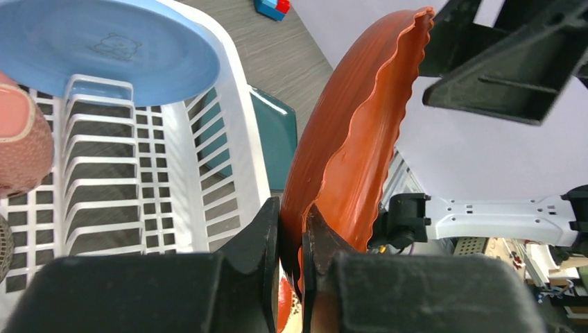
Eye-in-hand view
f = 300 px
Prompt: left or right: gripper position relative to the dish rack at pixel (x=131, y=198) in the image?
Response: right

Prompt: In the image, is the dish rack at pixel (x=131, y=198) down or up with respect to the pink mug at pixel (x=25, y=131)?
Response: down

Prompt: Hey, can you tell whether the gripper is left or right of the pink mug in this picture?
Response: right

